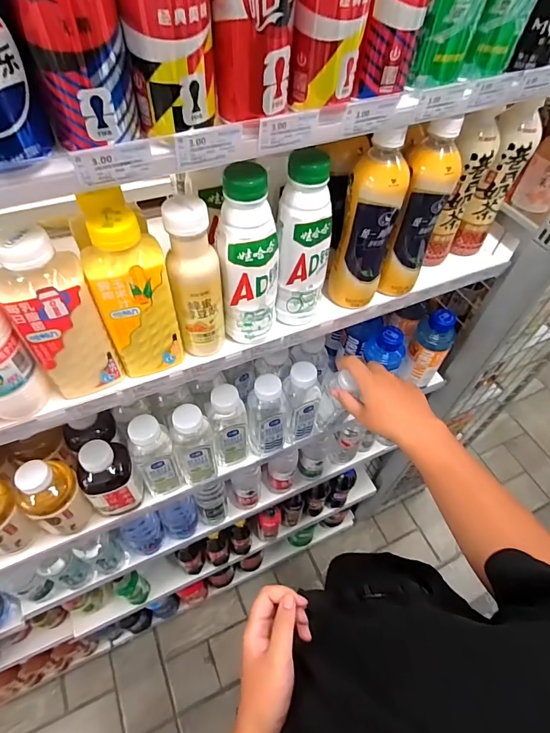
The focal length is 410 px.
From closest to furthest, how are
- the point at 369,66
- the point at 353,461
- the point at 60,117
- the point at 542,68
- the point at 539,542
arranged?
the point at 60,117, the point at 369,66, the point at 542,68, the point at 539,542, the point at 353,461

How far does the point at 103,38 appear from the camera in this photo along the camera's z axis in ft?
0.78

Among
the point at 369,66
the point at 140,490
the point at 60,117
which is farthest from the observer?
the point at 140,490

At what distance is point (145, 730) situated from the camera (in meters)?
1.26

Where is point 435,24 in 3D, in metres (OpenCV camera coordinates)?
(0.131, -0.280, 0.332)

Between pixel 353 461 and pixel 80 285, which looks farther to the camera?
pixel 353 461

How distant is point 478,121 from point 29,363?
0.54 m

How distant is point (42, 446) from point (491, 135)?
0.70m

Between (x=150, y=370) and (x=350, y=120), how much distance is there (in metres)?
0.31

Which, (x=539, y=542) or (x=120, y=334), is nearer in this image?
(x=120, y=334)

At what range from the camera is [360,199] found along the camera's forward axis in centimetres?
42.5

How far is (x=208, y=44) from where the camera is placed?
0.861ft

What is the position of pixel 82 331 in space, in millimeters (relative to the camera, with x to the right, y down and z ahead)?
(-177, -32, 372)

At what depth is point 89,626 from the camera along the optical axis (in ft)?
3.41

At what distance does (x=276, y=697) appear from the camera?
0.41 m

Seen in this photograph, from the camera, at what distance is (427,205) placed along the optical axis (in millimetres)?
457

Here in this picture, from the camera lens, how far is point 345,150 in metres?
0.45

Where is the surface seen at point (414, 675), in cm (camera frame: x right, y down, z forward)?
(12.3, 27.3, 35.9)

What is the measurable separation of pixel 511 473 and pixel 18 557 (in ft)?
6.31

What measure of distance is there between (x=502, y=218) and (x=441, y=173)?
0.27m

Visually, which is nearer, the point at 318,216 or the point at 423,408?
the point at 318,216

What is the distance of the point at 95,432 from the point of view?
599 millimetres

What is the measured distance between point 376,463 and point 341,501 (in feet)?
0.84
